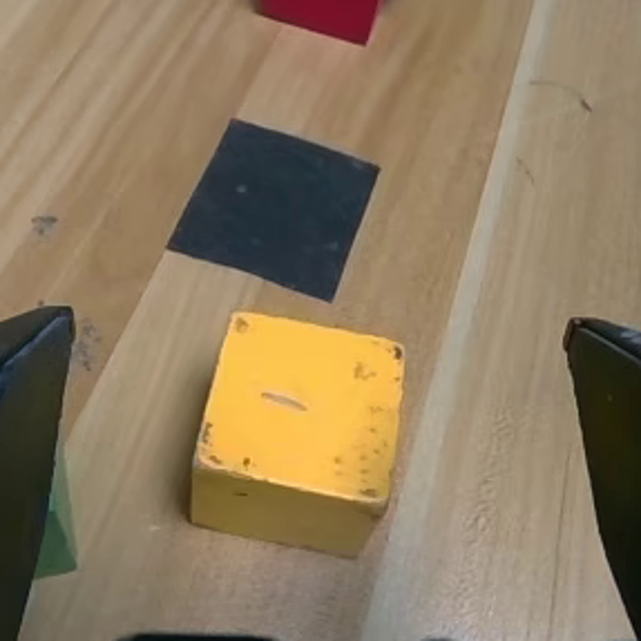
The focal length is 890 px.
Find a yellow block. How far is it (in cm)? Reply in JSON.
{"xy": [295, 450], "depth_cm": 17.4}
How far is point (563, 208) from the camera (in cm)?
26.4
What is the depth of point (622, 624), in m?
0.196
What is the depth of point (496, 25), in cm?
30.8
